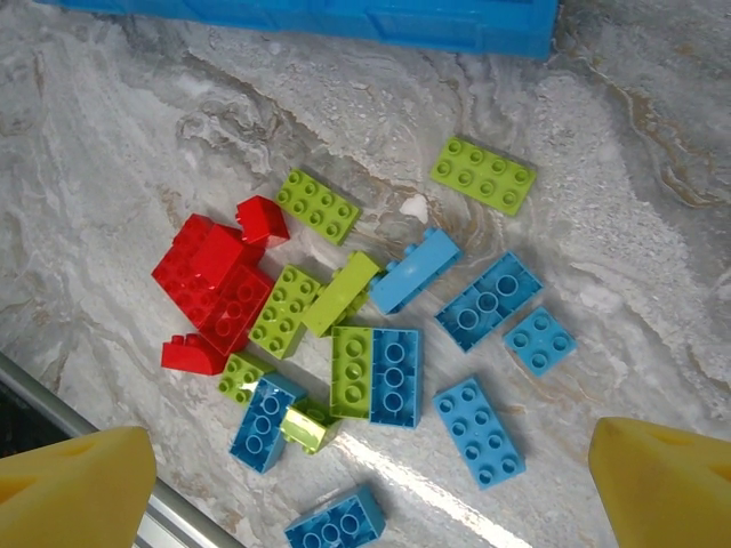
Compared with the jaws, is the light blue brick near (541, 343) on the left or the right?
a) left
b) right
b
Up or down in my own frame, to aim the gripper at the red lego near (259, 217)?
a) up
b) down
b
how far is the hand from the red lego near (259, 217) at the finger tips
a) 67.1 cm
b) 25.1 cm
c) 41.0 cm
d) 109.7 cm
b
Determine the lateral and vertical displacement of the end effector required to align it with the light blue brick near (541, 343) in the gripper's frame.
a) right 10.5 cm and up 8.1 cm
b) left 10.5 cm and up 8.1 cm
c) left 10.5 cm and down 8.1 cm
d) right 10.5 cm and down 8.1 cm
d
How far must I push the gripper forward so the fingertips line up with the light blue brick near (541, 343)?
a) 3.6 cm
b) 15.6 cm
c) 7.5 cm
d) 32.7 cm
b
